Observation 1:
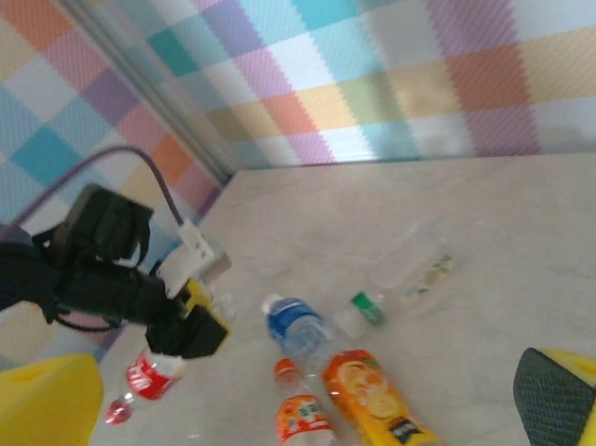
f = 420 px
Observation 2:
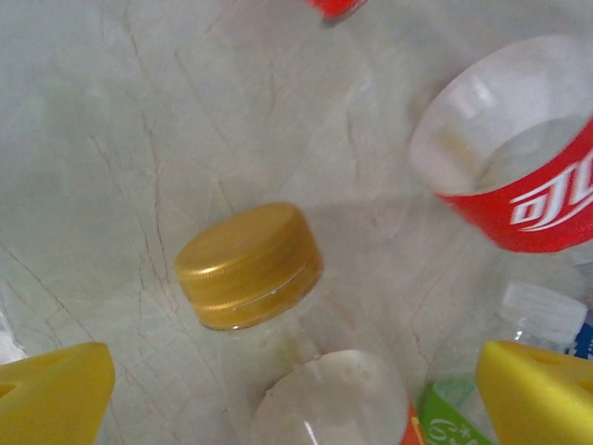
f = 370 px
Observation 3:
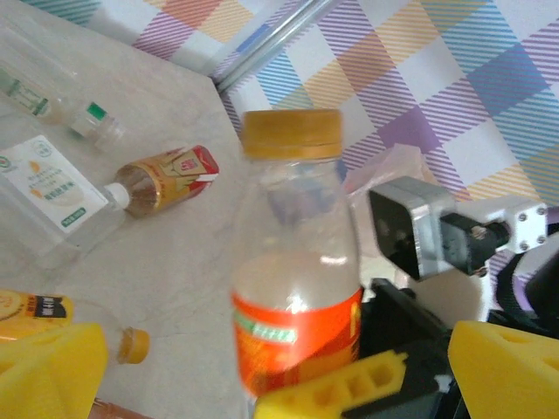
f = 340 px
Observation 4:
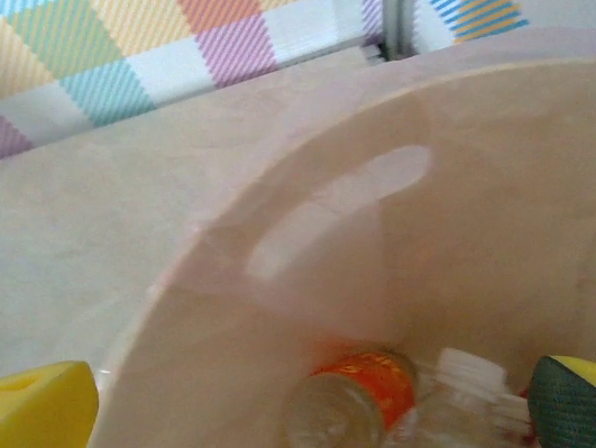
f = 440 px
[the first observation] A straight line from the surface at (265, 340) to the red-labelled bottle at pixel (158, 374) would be 15.0 cm long.
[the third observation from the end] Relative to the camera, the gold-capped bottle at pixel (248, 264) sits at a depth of 8.7 cm.
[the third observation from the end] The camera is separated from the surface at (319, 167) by 13.5 cm.
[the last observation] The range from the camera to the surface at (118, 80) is 55.3 cm.
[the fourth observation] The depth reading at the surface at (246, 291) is 15.4 cm.
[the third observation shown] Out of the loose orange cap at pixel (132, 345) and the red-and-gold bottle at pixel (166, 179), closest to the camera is the loose orange cap.
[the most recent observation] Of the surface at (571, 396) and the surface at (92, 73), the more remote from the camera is the surface at (92, 73).
